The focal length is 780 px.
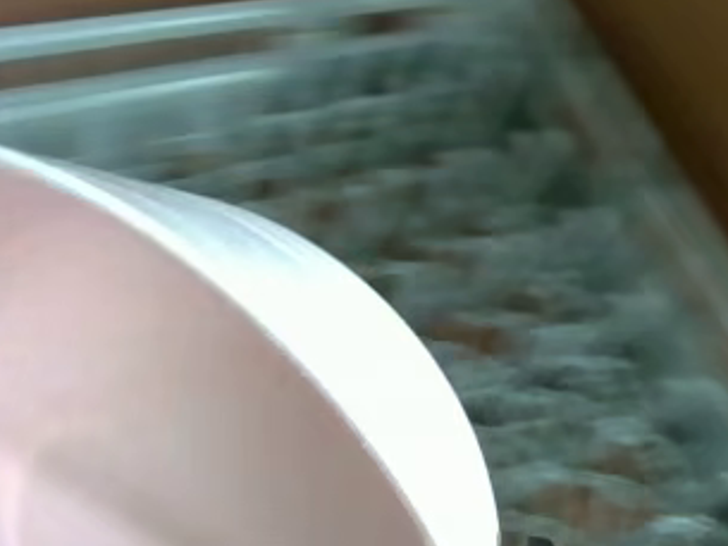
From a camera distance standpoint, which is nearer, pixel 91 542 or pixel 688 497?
pixel 91 542

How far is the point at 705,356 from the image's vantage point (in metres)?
0.434

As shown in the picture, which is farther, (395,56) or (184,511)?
(395,56)

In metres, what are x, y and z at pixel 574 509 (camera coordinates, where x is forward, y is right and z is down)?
(0.406, 0.114, 0.129)

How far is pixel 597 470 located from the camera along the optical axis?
418 mm

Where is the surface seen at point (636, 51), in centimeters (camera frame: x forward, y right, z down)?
(61.4, 22.4, -18.3)

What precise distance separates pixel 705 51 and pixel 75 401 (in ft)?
1.839

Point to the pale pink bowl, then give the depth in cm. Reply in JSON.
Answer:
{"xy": [39, 437], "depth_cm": 13.5}

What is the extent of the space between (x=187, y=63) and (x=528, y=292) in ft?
0.748

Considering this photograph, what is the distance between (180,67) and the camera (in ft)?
1.405

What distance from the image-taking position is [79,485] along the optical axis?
0.135m

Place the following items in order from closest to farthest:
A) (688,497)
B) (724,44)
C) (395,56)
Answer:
(688,497) < (395,56) < (724,44)

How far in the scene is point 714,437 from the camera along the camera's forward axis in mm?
422

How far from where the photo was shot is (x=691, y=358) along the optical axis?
0.439 m

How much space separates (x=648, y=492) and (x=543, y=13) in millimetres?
306

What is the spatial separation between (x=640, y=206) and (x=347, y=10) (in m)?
0.212

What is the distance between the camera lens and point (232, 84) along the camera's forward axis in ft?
1.433

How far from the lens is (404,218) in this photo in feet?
1.496
